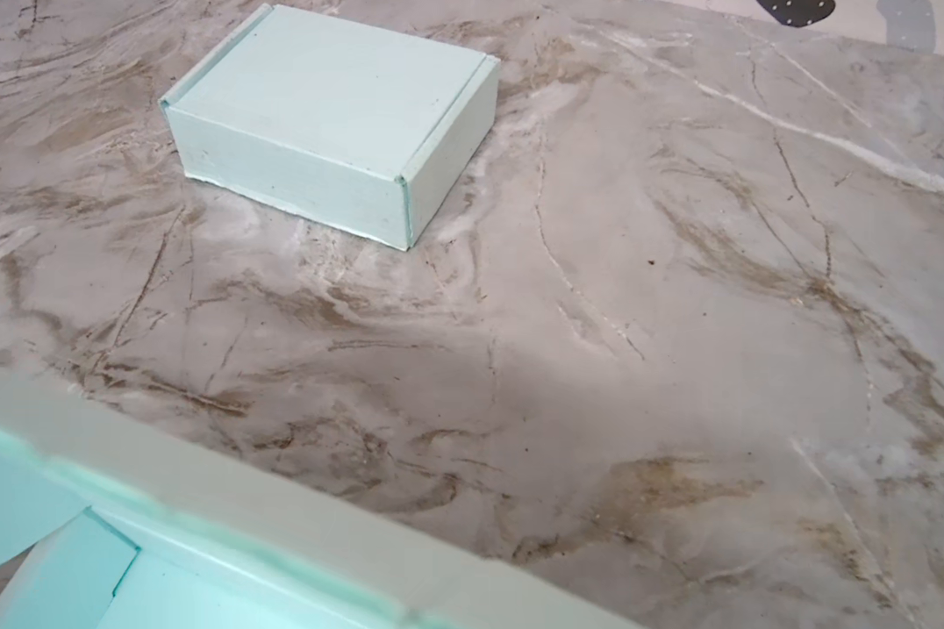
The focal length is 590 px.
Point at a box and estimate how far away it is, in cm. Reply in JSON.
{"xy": [330, 116], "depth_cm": 30.0}
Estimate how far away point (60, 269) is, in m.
0.318
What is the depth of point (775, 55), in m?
0.362
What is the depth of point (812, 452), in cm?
23.1
